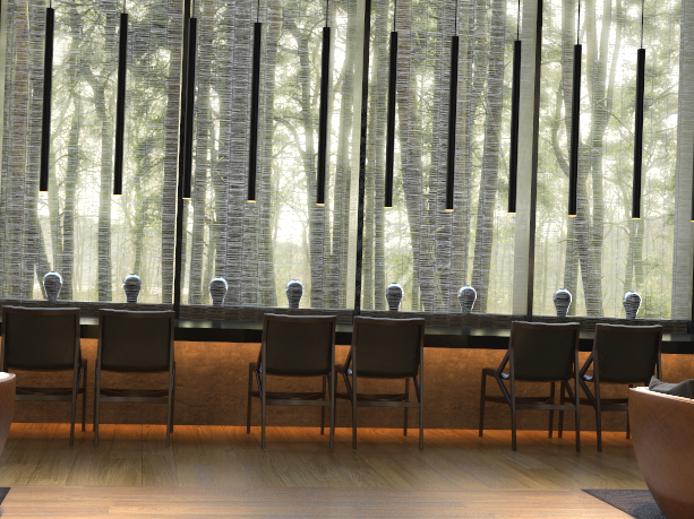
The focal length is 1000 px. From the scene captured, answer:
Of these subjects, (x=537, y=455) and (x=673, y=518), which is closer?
(x=673, y=518)

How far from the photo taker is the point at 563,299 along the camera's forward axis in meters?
8.83

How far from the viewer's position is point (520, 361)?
260 inches

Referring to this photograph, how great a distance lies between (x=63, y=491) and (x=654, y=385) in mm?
2837

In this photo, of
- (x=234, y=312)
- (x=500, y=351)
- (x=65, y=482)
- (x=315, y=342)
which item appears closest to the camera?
(x=65, y=482)

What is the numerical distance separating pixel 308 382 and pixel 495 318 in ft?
7.38

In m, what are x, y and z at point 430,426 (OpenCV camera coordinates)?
(0.60, 1.20, 7.24)

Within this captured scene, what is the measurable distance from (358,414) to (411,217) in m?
15.0

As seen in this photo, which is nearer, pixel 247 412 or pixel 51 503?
pixel 51 503

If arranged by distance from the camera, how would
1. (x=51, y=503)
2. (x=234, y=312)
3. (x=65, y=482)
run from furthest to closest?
(x=234, y=312), (x=65, y=482), (x=51, y=503)

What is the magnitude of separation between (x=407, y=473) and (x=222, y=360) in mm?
1892

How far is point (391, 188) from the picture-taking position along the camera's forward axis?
721cm

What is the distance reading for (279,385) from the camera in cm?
702

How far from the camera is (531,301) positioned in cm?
867

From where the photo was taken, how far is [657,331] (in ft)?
22.1

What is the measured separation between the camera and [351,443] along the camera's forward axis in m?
6.45

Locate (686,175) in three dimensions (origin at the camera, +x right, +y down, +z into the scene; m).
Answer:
(2.97, -0.73, 9.03)

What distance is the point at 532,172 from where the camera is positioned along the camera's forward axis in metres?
8.68

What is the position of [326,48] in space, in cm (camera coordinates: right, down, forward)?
(-15, -150, 713)

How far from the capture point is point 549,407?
21.7ft

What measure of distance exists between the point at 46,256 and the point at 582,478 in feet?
54.3

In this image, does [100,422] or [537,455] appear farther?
[100,422]

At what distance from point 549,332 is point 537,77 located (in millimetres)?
2957
